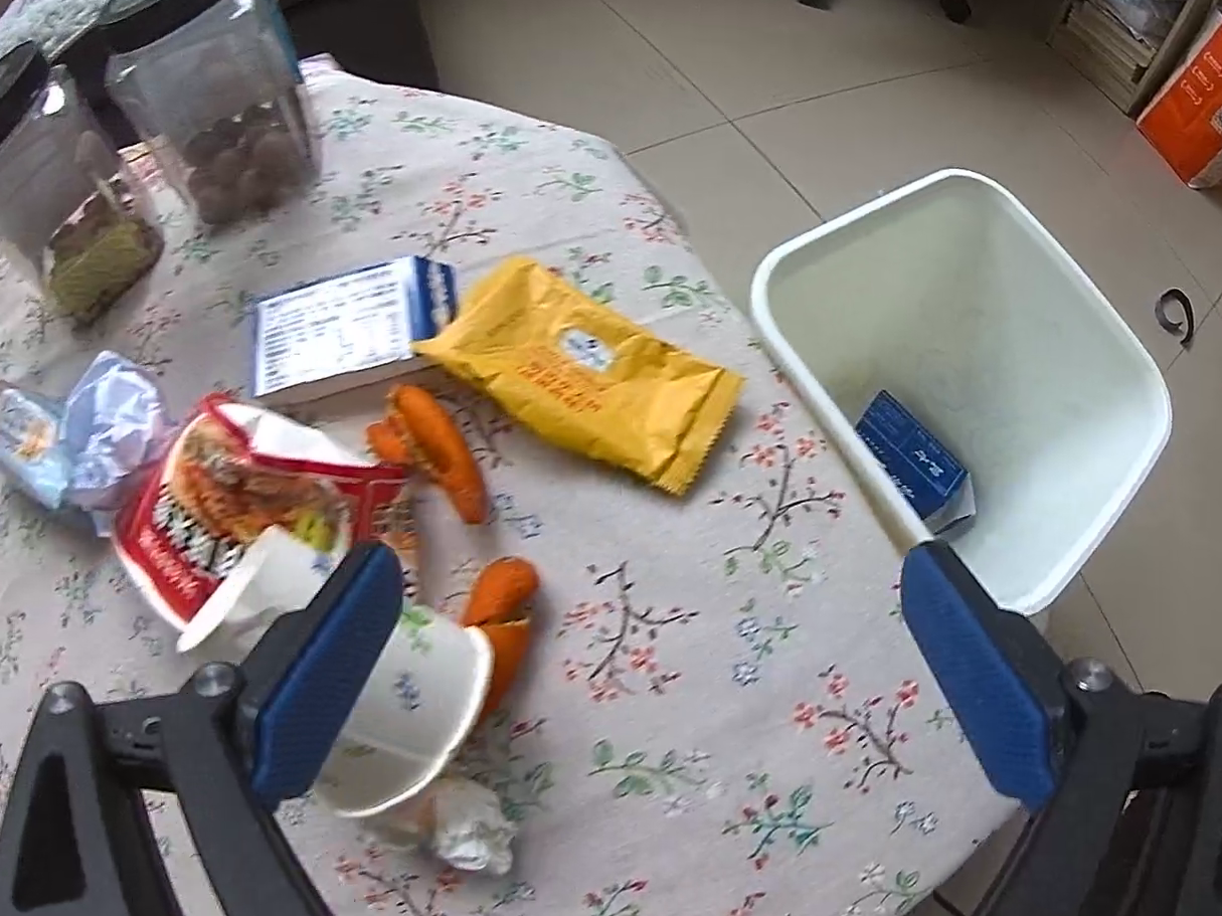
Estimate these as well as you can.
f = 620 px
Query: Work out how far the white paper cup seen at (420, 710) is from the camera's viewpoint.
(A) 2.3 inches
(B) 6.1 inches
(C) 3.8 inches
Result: (B) 6.1 inches
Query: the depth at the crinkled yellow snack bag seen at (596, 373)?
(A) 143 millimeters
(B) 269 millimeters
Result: (B) 269 millimeters
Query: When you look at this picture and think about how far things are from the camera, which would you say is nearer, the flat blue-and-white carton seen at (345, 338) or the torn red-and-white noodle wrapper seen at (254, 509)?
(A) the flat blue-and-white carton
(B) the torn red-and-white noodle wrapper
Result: (B) the torn red-and-white noodle wrapper
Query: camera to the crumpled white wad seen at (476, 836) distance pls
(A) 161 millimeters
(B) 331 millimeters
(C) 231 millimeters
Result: (A) 161 millimeters
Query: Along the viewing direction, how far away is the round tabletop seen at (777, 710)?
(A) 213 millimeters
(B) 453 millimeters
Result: (A) 213 millimeters
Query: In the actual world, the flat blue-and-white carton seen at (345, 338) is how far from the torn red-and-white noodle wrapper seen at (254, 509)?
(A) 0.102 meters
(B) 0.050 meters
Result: (A) 0.102 meters
